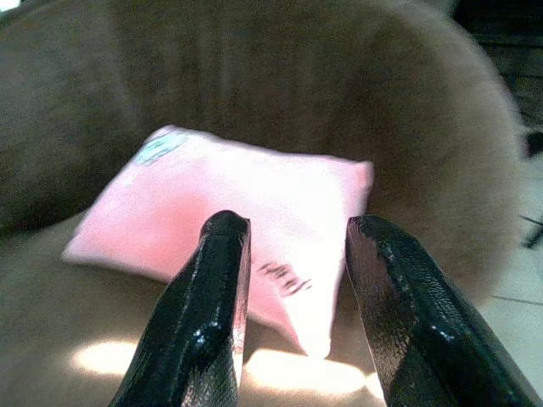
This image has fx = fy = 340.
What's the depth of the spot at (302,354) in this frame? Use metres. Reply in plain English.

The depth is 0.401 m.

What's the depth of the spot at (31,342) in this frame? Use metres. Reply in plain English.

The depth is 0.419 m.

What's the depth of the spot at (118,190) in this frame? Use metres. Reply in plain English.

The depth is 0.465 m.

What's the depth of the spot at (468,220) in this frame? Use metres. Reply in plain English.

The depth is 0.346 m.

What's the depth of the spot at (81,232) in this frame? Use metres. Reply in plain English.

The depth is 0.460 m.

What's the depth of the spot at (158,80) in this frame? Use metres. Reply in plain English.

The depth is 0.555 m.

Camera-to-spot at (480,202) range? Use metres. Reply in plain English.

0.342 m from the camera.

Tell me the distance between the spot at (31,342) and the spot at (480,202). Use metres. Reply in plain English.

Looks like 0.535 m.

